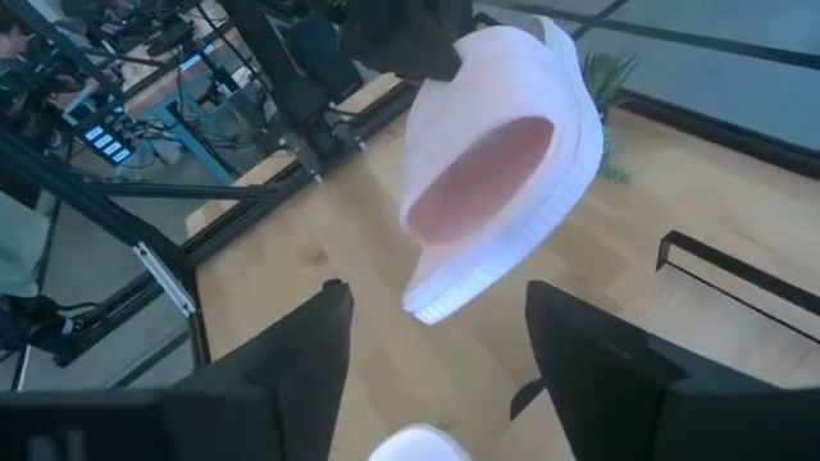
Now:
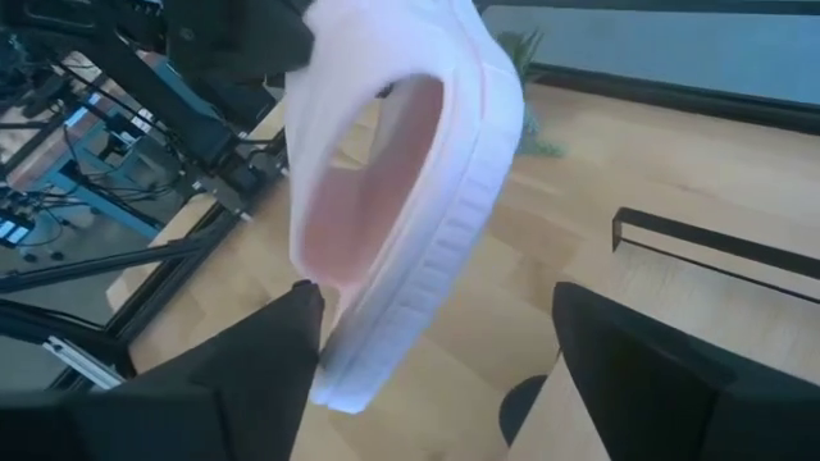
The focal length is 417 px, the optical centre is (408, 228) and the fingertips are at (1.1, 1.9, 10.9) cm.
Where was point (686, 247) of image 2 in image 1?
[728, 280]
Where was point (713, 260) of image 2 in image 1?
[751, 297]
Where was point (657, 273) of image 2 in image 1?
[694, 300]
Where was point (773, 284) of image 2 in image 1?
[805, 332]
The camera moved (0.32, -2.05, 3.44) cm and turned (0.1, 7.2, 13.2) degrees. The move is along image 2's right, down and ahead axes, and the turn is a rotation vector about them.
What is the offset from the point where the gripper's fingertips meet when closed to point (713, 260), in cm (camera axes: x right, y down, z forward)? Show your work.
In image 1: (751, 297)
Lens distortion: small
Corrected for the turn = (751, 297) rotated by (-0.1, -7.2, -13.2) degrees = (677, 224)
Disparity in x = 677 - 713 = -36 px
Pixels from centre = 677 - 408 = 269 px
Depth = (focal length * move right - pixels from centre * move ahead) / disparity = (417 * 0.32 - 269 * 3.44) / (-36) = (133.44 - 925.36) / (-36) = -791.92 / (-36) = 22.0 cm
Right of the camera ≈ 16.3 cm
Down from the camera ≈ 1.7 cm
From the fingertips = (right, down, depth) - fingertips = (16.3, 1.7, 22.0) - (1.1, 1.9, 10.9) = (15.2, -0.2, 11.1) cm
If I closed now, would that point be between the fingertips? no
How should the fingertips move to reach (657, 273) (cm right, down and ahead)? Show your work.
In image 1: (694, 300)
Lens distortion: small
Corrected for the turn = (694, 300) rotated by (-0.1, -7.2, -13.2) degrees = (631, 239)
Disparity in y = 239 - 273 = -34 px
Pixels from centre = 239 - 228 = 11 px
Depth = (focal length * move down - pixels from centre * move ahead) / disparity = (417 * (-2.05) - 11 * 3.44) / (-34) = (-854.85 - 37.84) / (-34) = -892.69 / (-34) = 26.3 cm
Right of the camera ≈ 15.9 cm
Down from the camera ≈ 2.9 cm
From the fingertips = (right, down, depth) - fingertips = (15.9, 2.9, 26.3) - (1.1, 1.9, 10.9) = (14.8, 1.0, 15.4) cm
If I closed now, would that point be between the fingertips? no
